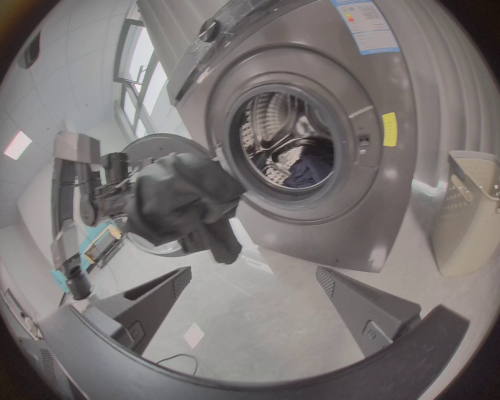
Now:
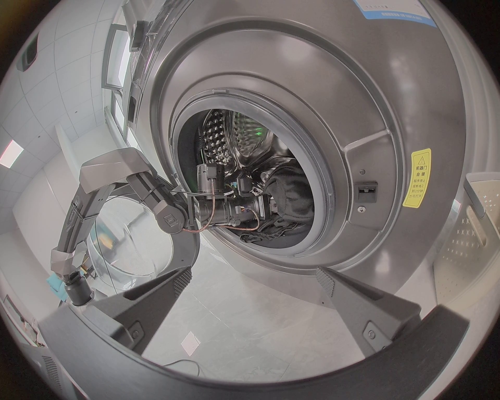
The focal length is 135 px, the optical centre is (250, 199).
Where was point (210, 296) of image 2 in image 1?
[229, 269]
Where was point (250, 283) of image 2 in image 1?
[267, 255]
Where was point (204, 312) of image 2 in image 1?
[223, 284]
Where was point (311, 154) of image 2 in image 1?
[333, 119]
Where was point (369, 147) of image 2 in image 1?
[362, 115]
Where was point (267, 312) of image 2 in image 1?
[286, 277]
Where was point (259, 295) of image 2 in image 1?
[277, 264]
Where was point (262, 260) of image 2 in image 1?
[287, 218]
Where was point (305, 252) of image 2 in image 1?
[327, 197]
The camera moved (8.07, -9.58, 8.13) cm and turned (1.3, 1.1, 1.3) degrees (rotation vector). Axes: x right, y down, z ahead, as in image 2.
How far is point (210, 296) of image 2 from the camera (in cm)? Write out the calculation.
Match in image 1: (229, 269)
Lens distortion: too large to triangulate
Depth by eye ≈ 56.3 cm
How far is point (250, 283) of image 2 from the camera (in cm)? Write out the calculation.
Match in image 1: (267, 255)
Lens distortion: too large to triangulate
Depth by eye ≈ 55.5 cm
